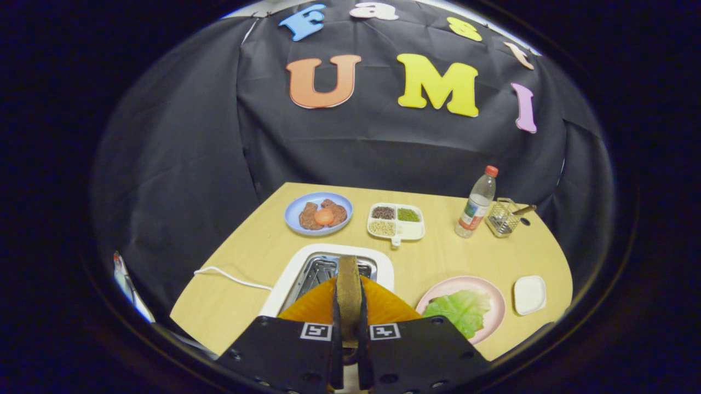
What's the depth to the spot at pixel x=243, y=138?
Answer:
about 63.2 centimeters
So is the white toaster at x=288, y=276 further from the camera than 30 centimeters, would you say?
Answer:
no
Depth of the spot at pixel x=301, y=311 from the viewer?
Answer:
about 7.9 centimeters
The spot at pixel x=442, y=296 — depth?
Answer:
about 25.9 centimeters
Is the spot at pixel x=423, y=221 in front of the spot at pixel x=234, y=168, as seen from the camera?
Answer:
yes
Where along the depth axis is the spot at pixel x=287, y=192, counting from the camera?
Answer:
about 64.0 centimeters
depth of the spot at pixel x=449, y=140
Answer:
about 63.2 centimeters
